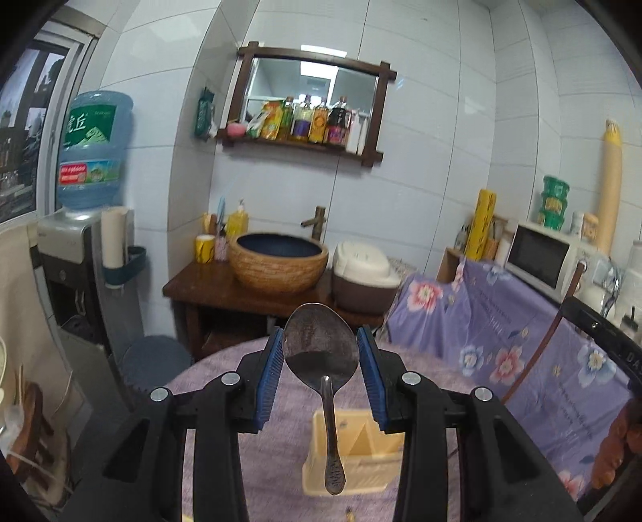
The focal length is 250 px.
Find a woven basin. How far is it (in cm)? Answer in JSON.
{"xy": [279, 260], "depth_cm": 76.5}
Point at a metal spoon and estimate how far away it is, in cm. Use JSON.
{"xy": [321, 353], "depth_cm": 11.0}
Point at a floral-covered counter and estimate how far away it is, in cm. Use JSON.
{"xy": [521, 341], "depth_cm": 63.3}
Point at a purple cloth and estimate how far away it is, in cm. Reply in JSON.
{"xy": [281, 462], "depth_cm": 29.9}
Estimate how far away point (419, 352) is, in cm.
63.0
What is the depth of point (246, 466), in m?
0.276
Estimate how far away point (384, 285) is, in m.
0.757
